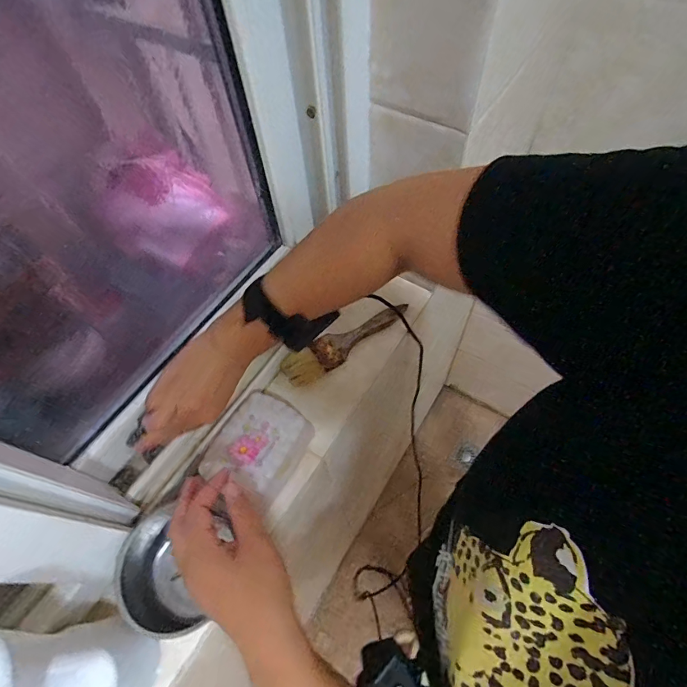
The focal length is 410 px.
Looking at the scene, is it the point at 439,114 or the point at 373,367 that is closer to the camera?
the point at 439,114

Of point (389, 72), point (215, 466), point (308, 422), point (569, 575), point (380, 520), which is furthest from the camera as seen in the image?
point (380, 520)

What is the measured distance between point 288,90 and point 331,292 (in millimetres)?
200

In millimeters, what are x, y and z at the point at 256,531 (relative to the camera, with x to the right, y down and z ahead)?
(-64, 138, 300)

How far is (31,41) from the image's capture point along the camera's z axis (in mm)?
356

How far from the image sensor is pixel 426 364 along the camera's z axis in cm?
130.0

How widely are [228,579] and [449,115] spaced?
41.3 cm

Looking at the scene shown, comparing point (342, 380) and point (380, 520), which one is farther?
point (380, 520)

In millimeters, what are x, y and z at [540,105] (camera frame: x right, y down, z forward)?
(295, -355, 611)

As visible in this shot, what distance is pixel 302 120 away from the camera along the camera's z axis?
41.5 centimetres

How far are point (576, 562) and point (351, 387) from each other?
0.312 metres

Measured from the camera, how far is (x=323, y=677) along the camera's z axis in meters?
0.269

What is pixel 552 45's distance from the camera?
0.530 metres

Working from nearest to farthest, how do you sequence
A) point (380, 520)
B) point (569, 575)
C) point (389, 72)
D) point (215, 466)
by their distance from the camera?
1. point (569, 575)
2. point (389, 72)
3. point (215, 466)
4. point (380, 520)

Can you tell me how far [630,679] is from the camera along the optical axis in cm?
19.1

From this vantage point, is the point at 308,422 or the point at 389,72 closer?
the point at 389,72

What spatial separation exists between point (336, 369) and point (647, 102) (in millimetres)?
551

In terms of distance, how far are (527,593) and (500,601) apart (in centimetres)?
1.9

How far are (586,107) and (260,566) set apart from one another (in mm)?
711

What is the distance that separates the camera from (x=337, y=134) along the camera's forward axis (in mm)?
416

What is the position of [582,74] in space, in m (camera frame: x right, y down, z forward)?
(0.321, -0.362, 0.551)

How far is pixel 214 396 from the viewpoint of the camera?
395 mm

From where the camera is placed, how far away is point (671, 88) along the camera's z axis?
0.526 meters
